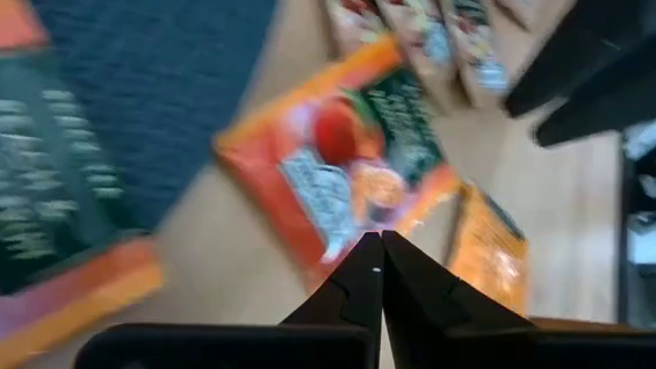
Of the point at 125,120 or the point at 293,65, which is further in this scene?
the point at 293,65

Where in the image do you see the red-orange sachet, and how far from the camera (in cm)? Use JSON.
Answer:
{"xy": [341, 231], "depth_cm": 11.8}

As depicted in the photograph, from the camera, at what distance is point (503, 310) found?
0.204 ft

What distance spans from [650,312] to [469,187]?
12.334 feet

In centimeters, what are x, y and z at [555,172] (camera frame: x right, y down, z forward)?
(15.7, -0.8, 25.5)

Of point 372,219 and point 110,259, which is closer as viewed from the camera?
point 110,259

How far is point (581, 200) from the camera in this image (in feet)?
0.92

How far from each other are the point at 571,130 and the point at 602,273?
23.3 cm

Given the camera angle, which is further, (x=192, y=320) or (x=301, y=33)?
(x=301, y=33)

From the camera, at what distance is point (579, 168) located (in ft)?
0.95

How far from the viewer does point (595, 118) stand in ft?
0.36

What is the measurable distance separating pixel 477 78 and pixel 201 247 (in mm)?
162

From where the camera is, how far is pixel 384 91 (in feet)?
0.45

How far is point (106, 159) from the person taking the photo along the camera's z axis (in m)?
0.08

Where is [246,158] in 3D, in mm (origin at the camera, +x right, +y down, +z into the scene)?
(-22, -7, 103)

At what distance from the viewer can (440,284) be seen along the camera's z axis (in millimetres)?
71

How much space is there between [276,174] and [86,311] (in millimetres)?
54

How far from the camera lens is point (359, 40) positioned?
139 mm
